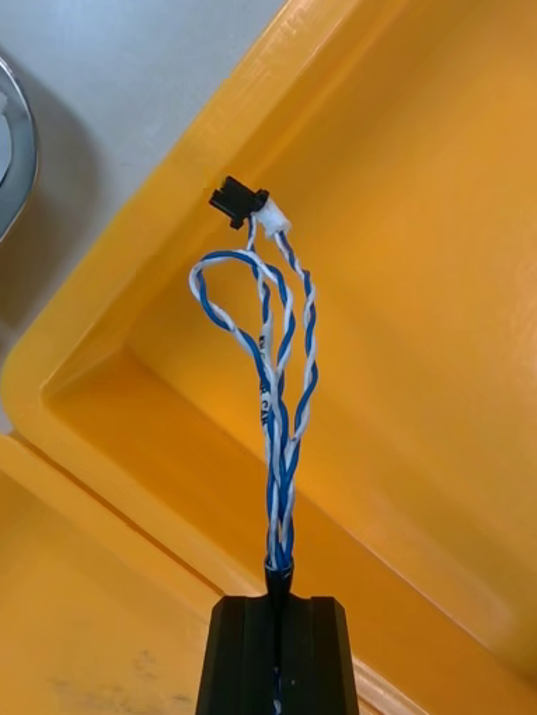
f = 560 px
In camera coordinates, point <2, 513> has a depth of 29.7 cm.
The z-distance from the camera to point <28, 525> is 29.7 cm.
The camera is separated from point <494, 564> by 27.1 cm.
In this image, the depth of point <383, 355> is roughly 24.1 cm.
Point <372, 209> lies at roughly 22.1 cm from the camera.
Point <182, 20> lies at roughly 20.9 cm from the camera.
